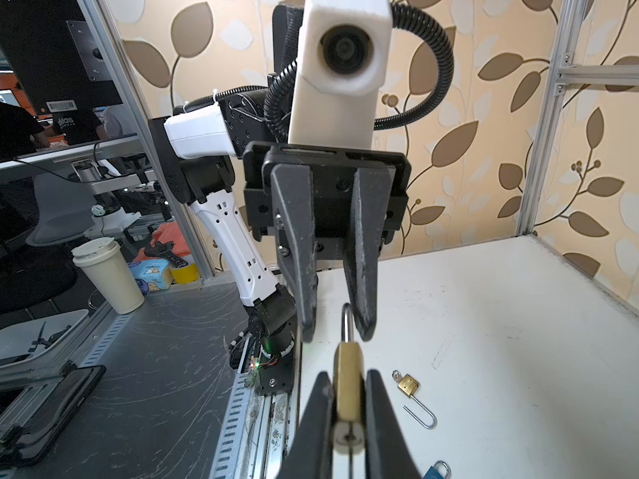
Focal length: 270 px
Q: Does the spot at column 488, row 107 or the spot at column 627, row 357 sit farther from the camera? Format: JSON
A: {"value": "spot at column 488, row 107"}
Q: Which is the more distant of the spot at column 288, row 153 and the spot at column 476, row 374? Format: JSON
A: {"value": "spot at column 476, row 374"}
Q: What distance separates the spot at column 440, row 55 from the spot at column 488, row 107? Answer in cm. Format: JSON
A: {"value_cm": 70.6}
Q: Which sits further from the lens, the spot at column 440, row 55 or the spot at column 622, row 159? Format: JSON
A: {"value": "spot at column 622, row 159"}
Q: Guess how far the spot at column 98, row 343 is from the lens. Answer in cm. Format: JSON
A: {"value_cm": 73.2}
